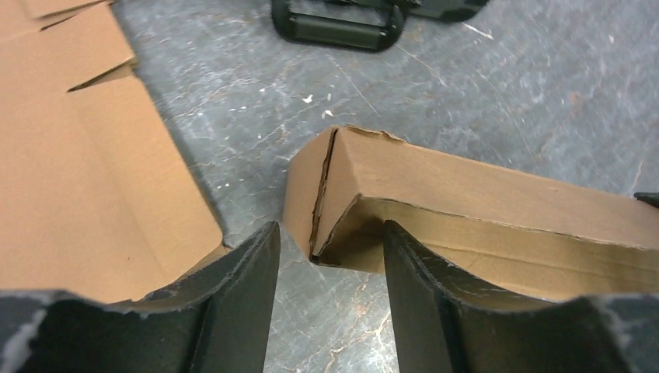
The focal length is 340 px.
Query: Which object lies further away from the lens, the spot at pixel (143,132) or the spot at pixel (319,59)?
Result: That's the spot at pixel (319,59).
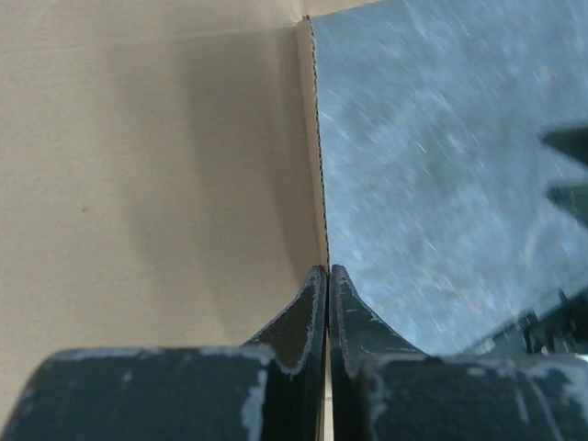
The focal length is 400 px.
Query: Which object lies further away from the lens, the spot at pixel (560,169) or the spot at pixel (206,338)?
Result: That's the spot at pixel (560,169).
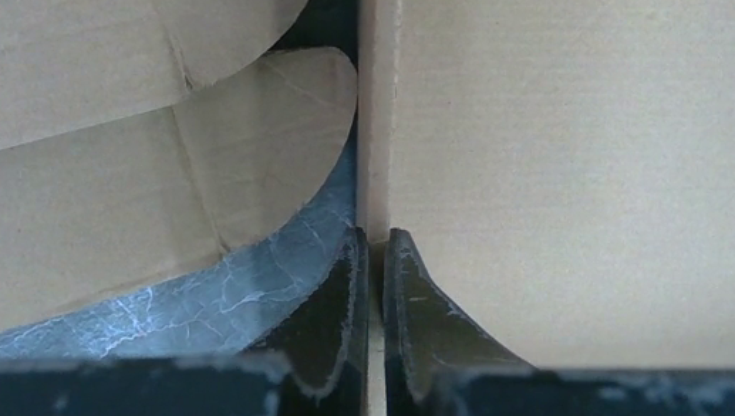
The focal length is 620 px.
Query: Which object lies further away from the lens, the spot at pixel (424,24) or the spot at pixel (631,243)?
Result: That's the spot at pixel (631,243).
